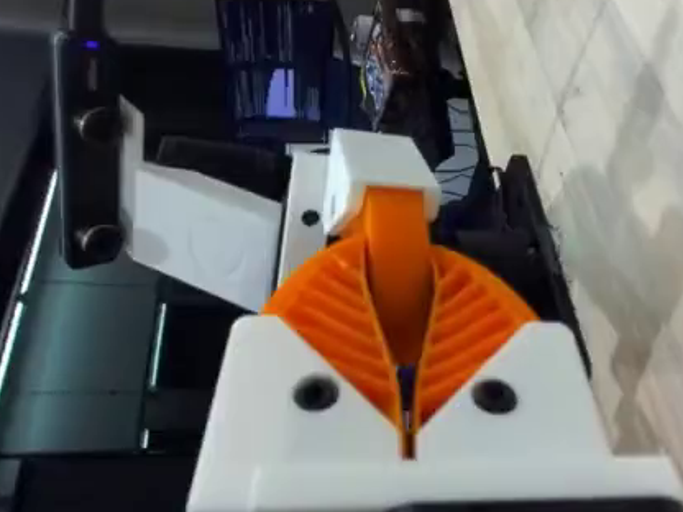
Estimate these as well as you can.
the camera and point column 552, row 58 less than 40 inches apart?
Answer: yes
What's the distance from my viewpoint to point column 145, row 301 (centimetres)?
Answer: approx. 355.1 centimetres
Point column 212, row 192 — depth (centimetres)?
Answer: approx. 31.3 centimetres
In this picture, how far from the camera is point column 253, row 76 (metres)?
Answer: approx. 1.712 metres
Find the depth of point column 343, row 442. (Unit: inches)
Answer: approx. 5.0 inches
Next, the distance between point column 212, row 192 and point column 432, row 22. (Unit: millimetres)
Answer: approx. 573 millimetres
